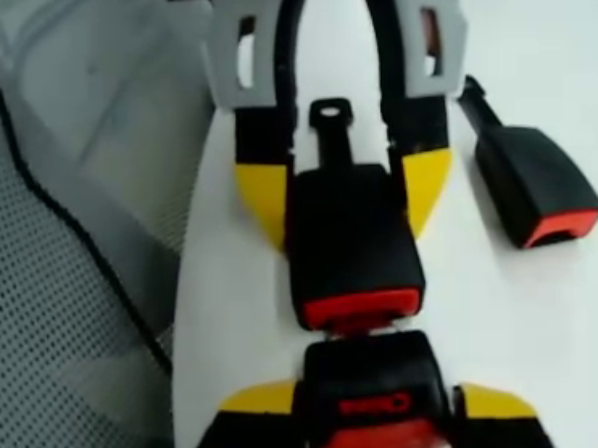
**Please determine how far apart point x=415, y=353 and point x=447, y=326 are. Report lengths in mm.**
Approximately 34 mm

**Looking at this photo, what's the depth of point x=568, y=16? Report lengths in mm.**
Approximately 350 mm

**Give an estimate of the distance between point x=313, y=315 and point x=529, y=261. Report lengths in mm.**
Approximately 112 mm

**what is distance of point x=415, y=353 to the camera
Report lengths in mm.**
Approximately 108 mm

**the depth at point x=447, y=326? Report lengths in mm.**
Approximately 132 mm

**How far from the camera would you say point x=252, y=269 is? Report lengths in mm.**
Approximately 162 mm

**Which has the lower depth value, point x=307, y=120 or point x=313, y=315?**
Point x=313, y=315

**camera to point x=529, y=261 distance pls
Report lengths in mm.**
Approximately 142 mm

